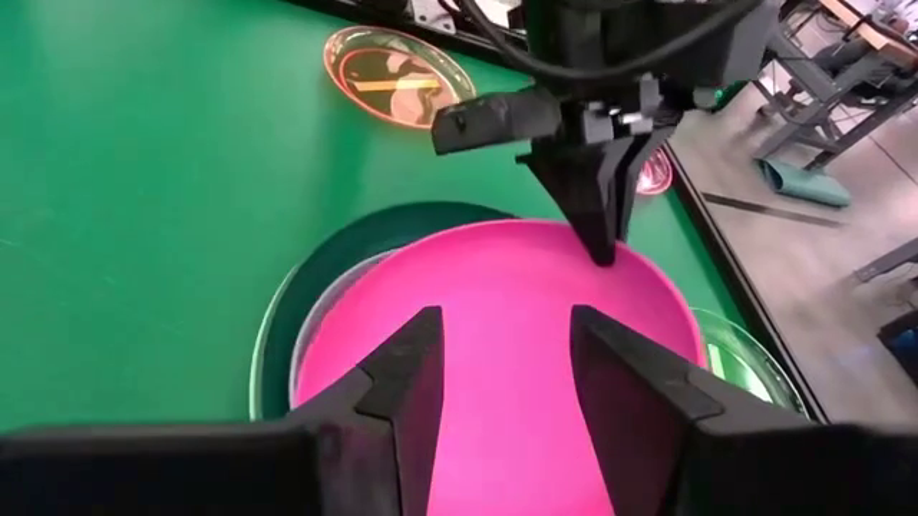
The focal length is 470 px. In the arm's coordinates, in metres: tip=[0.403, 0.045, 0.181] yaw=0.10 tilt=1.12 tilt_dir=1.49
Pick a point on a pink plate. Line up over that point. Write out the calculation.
Pink plate: at (505, 271)
Spot straight below the gripper: (356, 514)
Error right in the picture ≈ 0.056 m
Error up in the picture ≈ 0.119 m
Picture right, in the arm's axes = (cos(yaw), sin(yaw)) = (cos(0.10), sin(0.10)) = (0.995, 0.100)
Picture up, in the arm's axes = (-sin(yaw), cos(yaw)) = (-0.100, 0.995)
Move = error right * picture right + error up * picture up = 0.056 * (0.995, 0.100) + 0.119 * (-0.100, 0.995) = (0.044, 0.124) m
Target = tip + move = (0.403, 0.045) + (0.044, 0.124) = (0.447, 0.169) m
Distance to move = sqrt(0.044^2 + 0.124^2) = 0.132 m
Already lined up (within 0.02 m)? 0.132 >= 0.02, so no
